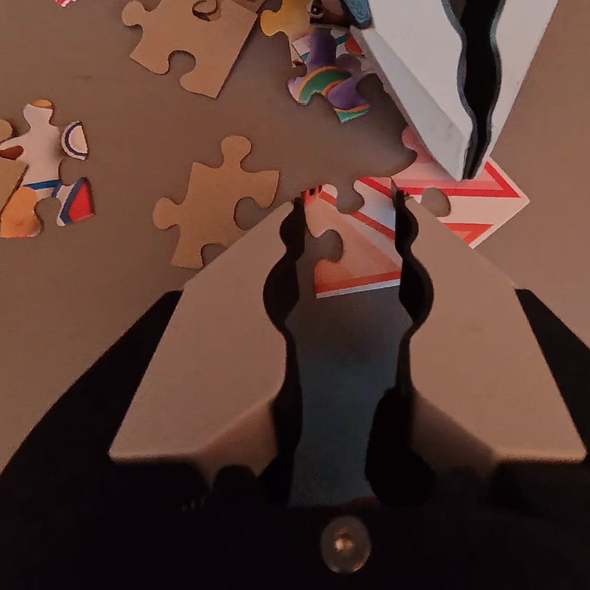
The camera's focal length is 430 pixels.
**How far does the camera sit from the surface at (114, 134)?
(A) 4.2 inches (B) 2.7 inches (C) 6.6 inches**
(C)

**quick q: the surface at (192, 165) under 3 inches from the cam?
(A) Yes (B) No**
(B)

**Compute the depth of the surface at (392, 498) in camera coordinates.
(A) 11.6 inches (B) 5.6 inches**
(B)

